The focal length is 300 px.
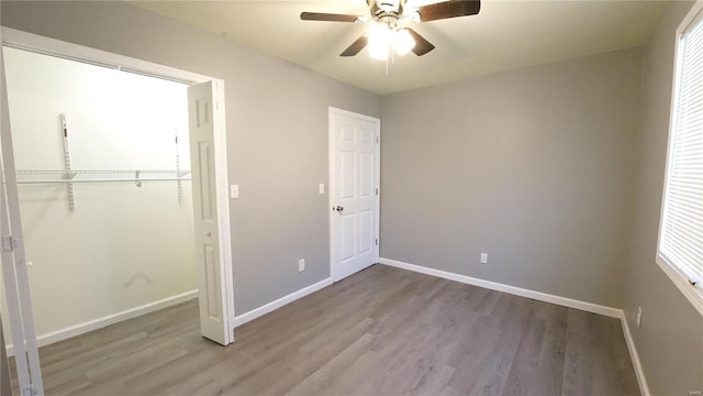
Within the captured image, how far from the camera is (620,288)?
9.02ft

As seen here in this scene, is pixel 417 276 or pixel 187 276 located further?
pixel 417 276

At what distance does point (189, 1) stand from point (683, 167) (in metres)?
2.99

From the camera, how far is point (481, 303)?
3.09 m

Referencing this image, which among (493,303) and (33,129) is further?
(493,303)

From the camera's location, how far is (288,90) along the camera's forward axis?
295 cm

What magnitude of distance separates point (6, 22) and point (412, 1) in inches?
87.4

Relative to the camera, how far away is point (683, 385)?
1280 mm

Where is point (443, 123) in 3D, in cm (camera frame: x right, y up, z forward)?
(113, 92, 366)

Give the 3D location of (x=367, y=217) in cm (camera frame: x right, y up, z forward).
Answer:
(22, -27, 416)

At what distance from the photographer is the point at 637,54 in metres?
2.54

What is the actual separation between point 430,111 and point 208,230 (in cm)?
289

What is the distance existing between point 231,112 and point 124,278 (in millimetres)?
1866

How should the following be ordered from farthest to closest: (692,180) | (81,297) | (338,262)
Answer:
(338,262) > (81,297) > (692,180)

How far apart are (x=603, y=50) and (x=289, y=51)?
279cm

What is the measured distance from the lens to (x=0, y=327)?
1.36 metres

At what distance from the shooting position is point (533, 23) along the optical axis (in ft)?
7.00

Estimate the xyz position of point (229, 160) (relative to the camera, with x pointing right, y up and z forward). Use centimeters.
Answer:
(-103, 32, 248)

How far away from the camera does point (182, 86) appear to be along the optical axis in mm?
3076

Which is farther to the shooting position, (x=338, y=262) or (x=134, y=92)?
(x=338, y=262)

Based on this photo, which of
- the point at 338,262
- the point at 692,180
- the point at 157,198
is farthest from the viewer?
the point at 338,262

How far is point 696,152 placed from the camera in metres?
1.38

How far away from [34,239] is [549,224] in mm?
4558
